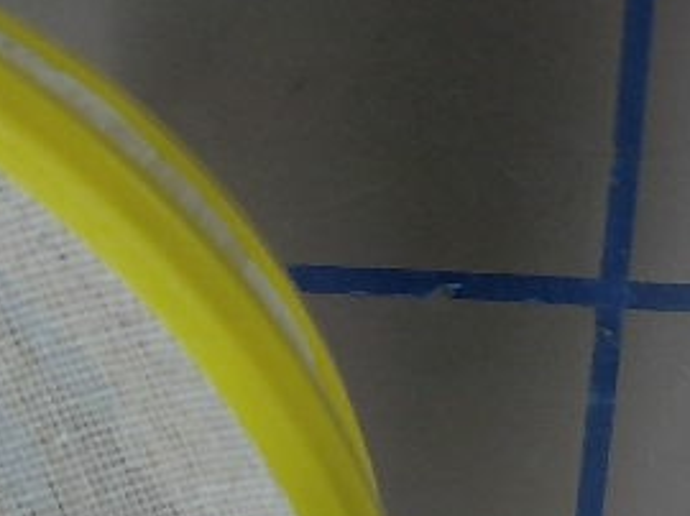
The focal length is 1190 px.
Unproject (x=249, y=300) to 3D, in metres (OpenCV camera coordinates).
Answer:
(-0.010, 0.005, 0.128)

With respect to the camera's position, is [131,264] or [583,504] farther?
[583,504]

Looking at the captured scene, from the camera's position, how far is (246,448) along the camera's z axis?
0.152m

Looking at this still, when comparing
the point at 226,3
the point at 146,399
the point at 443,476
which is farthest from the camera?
the point at 443,476

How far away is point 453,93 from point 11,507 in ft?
0.891

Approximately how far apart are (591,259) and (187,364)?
28.6 centimetres

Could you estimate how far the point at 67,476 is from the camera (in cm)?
16.0

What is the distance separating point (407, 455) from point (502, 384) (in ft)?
0.140

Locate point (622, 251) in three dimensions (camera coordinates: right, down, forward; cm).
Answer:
(9.6, -0.2, 41.6)

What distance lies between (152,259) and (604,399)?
325mm

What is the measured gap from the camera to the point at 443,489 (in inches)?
16.88

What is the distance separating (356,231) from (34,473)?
25.8 centimetres

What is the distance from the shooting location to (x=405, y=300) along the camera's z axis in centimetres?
41.6

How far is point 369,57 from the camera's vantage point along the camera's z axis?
403 mm

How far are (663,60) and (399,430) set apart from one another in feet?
0.509

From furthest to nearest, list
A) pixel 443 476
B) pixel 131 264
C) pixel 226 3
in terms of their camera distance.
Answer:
1. pixel 443 476
2. pixel 226 3
3. pixel 131 264

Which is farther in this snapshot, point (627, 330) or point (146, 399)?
point (627, 330)

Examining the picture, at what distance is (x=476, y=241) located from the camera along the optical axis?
1.357 feet

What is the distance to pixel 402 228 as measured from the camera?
1.353ft

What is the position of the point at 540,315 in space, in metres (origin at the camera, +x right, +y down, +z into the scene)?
(0.069, 0.020, 0.419)

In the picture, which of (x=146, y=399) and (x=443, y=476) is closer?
(x=146, y=399)

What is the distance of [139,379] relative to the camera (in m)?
0.153

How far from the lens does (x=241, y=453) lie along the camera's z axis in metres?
0.152
